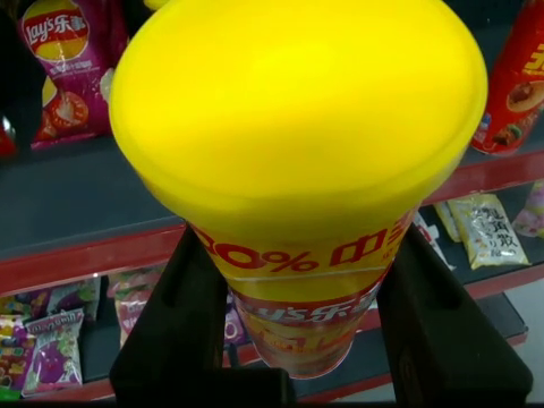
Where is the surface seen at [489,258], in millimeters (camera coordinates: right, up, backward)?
(481, -123, -817)

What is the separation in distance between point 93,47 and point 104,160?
0.133 meters

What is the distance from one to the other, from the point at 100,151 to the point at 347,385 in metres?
0.926

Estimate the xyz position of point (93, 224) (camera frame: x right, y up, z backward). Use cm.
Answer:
(-19.1, -2.3, -39.1)

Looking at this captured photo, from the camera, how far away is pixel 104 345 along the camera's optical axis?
2.358 ft

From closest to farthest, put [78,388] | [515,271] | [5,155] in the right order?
[5,155] → [78,388] → [515,271]

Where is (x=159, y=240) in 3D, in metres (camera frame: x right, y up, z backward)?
(-0.119, -0.039, -0.387)

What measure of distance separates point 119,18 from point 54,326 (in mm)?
580

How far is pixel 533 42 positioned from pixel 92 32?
48.0cm

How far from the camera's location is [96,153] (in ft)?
1.539

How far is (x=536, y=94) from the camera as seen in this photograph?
39.5cm

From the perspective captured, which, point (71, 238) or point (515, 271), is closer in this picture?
point (71, 238)

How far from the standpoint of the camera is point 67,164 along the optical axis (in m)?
0.457

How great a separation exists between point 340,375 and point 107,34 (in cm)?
99.3

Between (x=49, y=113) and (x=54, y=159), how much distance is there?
0.056 metres

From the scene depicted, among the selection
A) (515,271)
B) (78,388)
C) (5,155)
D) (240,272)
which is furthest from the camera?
(515,271)

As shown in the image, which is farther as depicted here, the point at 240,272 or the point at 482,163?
the point at 482,163

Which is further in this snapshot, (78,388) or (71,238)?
(78,388)

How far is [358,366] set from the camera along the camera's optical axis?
1.068 metres

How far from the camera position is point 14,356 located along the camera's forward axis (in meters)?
0.691

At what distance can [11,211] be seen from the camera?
407 millimetres

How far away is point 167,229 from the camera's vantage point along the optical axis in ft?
1.265

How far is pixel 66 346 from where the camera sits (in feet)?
2.265
